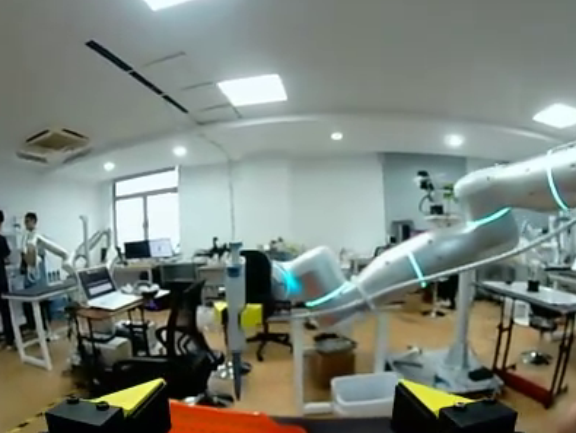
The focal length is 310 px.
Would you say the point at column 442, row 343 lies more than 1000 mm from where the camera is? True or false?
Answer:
True.
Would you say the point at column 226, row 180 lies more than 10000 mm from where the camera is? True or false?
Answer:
False.
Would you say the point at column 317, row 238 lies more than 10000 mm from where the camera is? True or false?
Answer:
False.
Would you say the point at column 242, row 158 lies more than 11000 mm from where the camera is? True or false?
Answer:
False.
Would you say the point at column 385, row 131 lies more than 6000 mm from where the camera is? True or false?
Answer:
False.
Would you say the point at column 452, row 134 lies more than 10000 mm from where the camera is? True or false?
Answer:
False.
